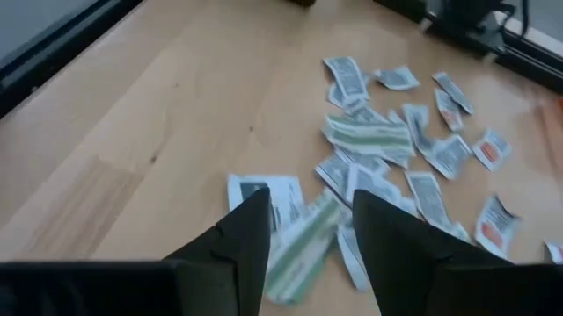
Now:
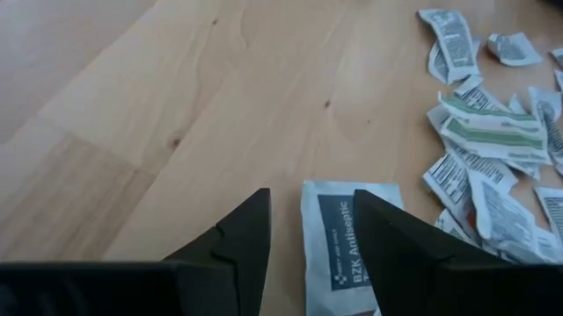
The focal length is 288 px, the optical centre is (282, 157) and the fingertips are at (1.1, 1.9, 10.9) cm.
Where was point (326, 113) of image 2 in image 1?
[251, 134]
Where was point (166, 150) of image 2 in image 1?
[148, 164]
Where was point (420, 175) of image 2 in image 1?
[313, 168]
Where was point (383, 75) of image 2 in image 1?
[292, 105]
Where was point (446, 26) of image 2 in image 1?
[341, 68]
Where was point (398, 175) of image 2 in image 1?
[298, 169]
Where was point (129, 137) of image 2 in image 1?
[127, 157]
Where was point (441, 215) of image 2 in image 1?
[324, 191]
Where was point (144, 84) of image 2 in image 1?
[135, 125]
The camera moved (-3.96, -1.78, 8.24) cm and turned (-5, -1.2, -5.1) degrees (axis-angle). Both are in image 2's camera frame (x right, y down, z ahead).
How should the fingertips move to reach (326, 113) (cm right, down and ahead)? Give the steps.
In image 1: (251, 134)
Lens distortion: small
Without the rotation = (251, 134) rotated by (5, 1.2, 5.1) degrees = (260, 106)
Parallax in x = 260 - 326 = -66 px
Pixels from centre = 260 - 282 = -22 px
Depth = (focal length × move right - pixels from centre × move ahead) / parallax = (288 × (-3.96) - (-22) × 8.24) / (-66) = (-1140.48 - (-181.28)) / (-66) = -959.2 / (-66) = 14.5 cm
Right of the camera = (x - centre x) × depth / focal length = (326 - 282) × 14.5 / 288 = 2.2 cm
Down from the camera = (y - centre y) × depth / focal length = (113 - 157) × 14.5 / 288 = -2.2 cm
Offset = (right, down, depth) - fingertips = (2.2, -2.2, 14.5) - (1.1, 1.9, 10.9) = (1.1, -4.1, 3.6) cm
Would closing now pinch that exact spot? no
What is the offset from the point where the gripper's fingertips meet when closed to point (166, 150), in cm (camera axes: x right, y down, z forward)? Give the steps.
In image 1: (148, 164)
Lens distortion: small
Without the rotation = (148, 164) rotated by (5, 1.2, 5.1) degrees = (156, 127)
Parallax in y = 127 - 150 = -23 px
Pixels from centre = 127 - 157 = -30 px
Depth = (focal length × move down - pixels from centre × move ahead) / parallax = (288 × (-1.78) - (-30) × 8.24) / (-23) = (-512.64 - (-247.2)) / (-23) = -265.44 / (-23) = 11.5 cm
Right of the camera = (x - centre x) × depth / focal length = (166 - 282) × 11.5 / 288 = -4.6 cm
Down from the camera = (y - centre y) × depth / focal length = (150 - 157) × 11.5 / 288 = -0.3 cm
Offset = (right, down, depth) - fingertips = (-4.6, -0.3, 11.5) - (1.1, 1.9, 10.9) = (-5.7, -2.2, 0.6) cm
Would closing now pinch that exact spot? no
